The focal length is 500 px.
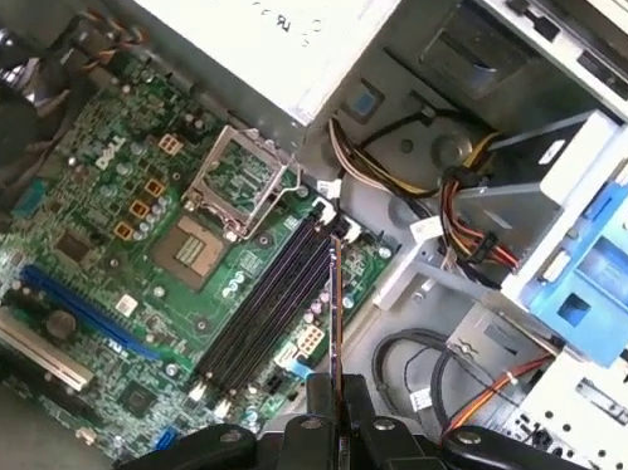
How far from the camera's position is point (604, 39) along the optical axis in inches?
7.69

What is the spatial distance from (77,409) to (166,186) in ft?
0.558

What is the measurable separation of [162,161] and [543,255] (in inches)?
9.79

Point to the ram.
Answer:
(335, 326)

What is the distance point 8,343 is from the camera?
341 millimetres

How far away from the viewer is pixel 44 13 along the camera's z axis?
249mm

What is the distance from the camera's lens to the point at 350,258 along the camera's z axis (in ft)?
1.156

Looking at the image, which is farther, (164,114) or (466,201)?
(164,114)

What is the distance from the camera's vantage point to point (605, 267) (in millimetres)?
208

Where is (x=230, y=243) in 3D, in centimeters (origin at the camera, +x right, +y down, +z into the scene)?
(-5.8, 0.6, 34.6)

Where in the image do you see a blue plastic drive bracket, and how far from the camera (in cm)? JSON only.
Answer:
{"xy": [609, 268], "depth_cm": 20.8}

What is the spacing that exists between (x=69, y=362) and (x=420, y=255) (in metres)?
0.260

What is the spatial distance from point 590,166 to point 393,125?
16.6cm

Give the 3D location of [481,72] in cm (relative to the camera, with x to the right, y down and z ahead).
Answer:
(6.9, -6.7, 20.9)

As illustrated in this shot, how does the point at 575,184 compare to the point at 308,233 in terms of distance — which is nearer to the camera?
the point at 575,184

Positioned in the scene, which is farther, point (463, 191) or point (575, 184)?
point (463, 191)

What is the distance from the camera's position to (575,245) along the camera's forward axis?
208 mm

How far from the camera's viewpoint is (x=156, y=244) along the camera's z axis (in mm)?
342

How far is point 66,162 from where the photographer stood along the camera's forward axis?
13.36 inches
